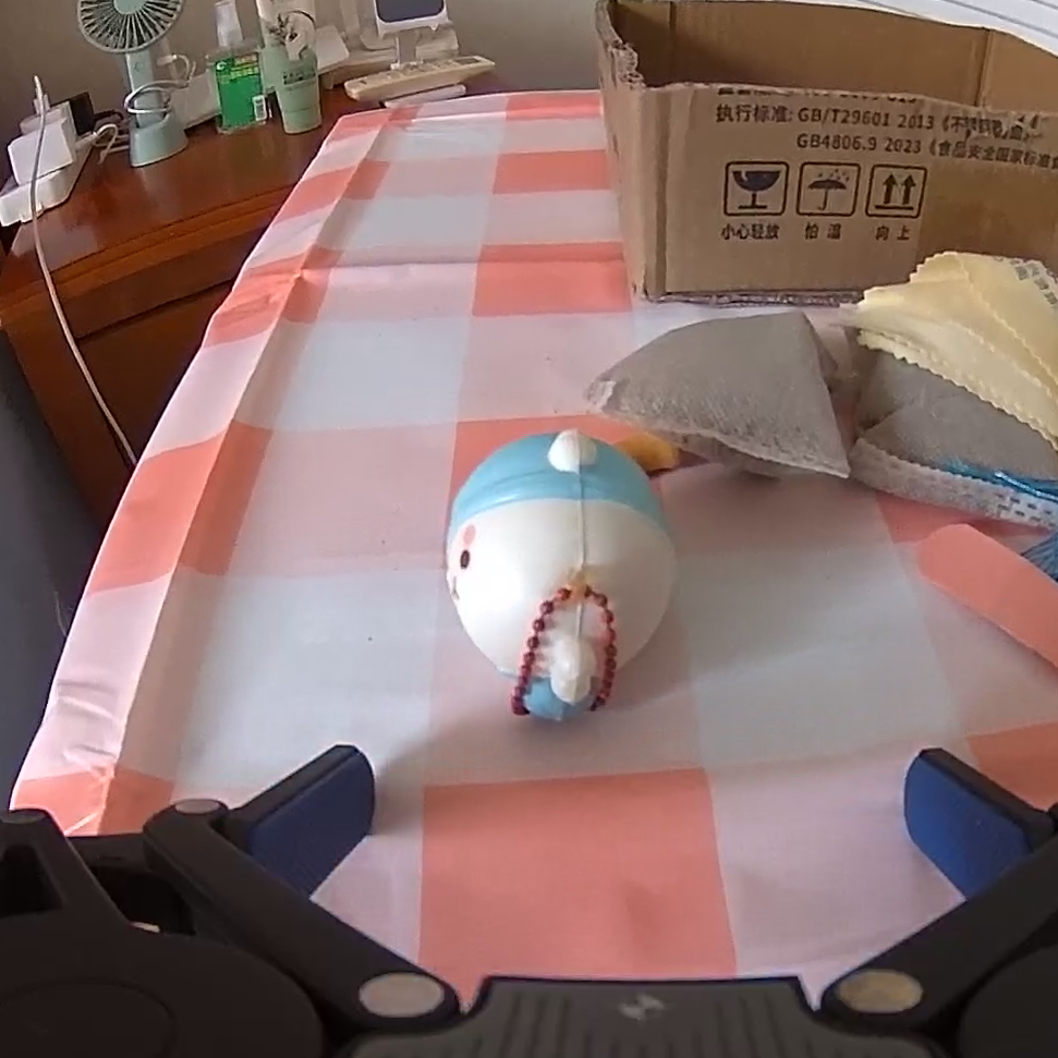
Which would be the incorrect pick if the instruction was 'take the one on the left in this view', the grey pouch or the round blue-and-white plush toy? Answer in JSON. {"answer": "the grey pouch"}
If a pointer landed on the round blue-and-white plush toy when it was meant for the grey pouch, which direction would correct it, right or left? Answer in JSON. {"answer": "right"}
